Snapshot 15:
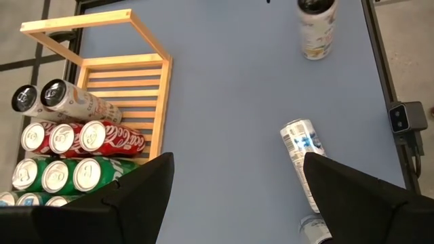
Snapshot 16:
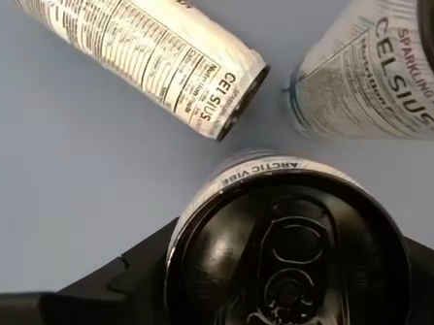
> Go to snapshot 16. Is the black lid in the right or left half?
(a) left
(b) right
(b)
